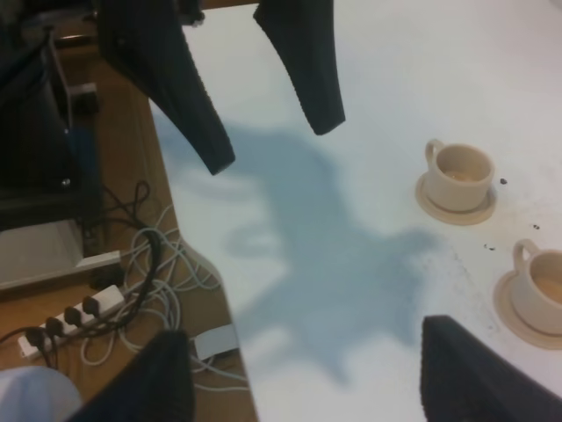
> Figure out whether the surface at (400,316) or the surface at (386,18) is nearer the camera.
(A) the surface at (400,316)
(B) the surface at (386,18)
A
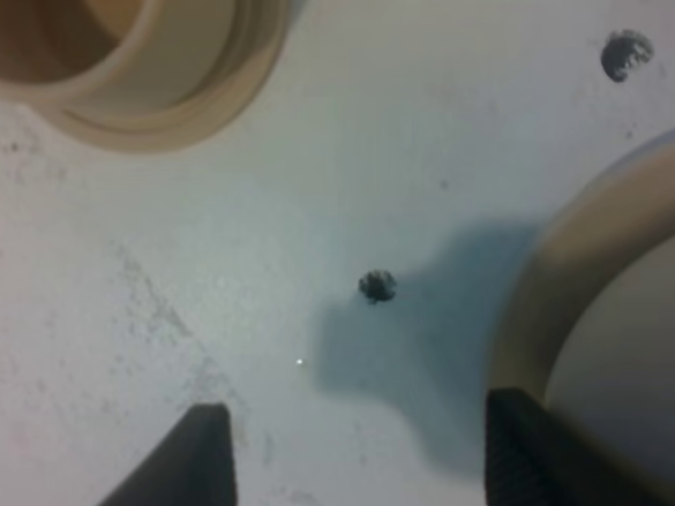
> Figure out whether the surface at (367,70) or the surface at (606,228) is nearer the camera.
(A) the surface at (367,70)
(B) the surface at (606,228)
B
